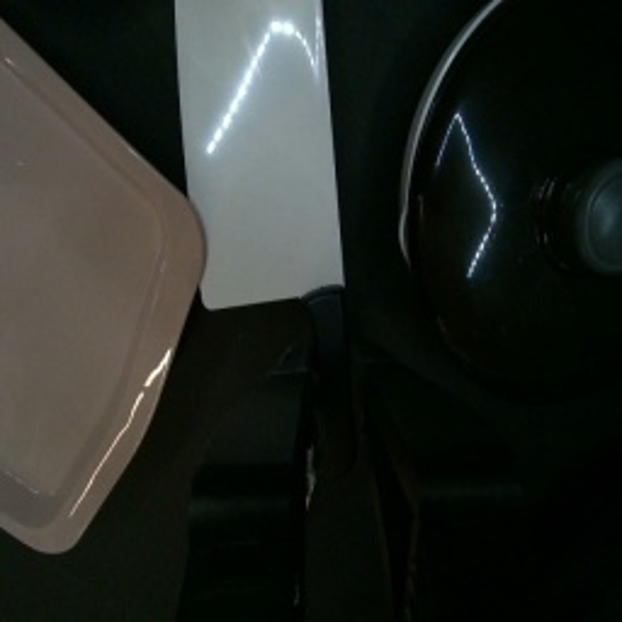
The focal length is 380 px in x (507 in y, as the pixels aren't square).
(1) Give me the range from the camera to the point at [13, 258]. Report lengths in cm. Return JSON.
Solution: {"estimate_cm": 17.8}
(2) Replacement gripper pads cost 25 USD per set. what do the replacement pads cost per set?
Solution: 25 USD
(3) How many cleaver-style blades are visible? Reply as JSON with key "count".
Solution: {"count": 1}
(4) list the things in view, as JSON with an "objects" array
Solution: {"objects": ["pinkish tray", "cleaver-like blade with dark handle", "shiny black round lid-like object", "dark gripper fingers"]}
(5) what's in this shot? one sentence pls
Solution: A dim view of a dark surface with a pinkish tray on the left, a wide cleaver-like blade with a dark handle in the middle, and a shiny black round lid-like object on the right, with dark gripper fingers at the bottom.
